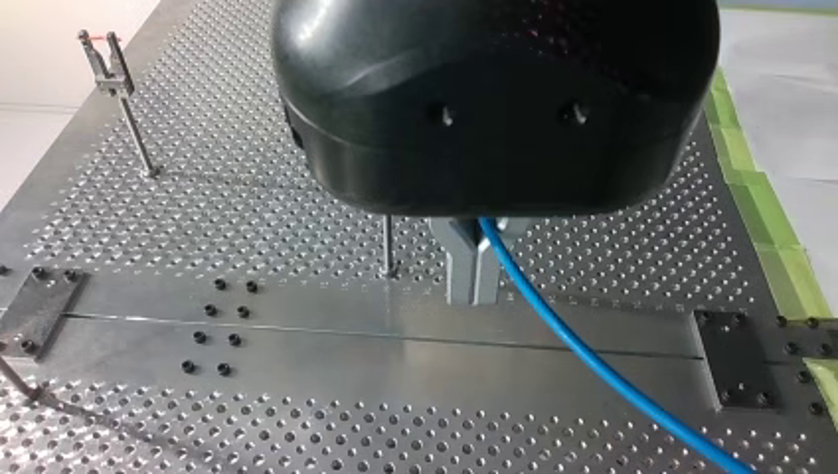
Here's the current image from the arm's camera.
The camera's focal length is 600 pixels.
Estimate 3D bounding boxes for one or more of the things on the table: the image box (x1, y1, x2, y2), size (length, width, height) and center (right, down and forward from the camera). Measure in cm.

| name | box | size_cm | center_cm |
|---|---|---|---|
| thin metal rod | [381, 215, 395, 278] | [5.4, 1.0, 3.7] | [-3.0, 0.5, 59.2] |

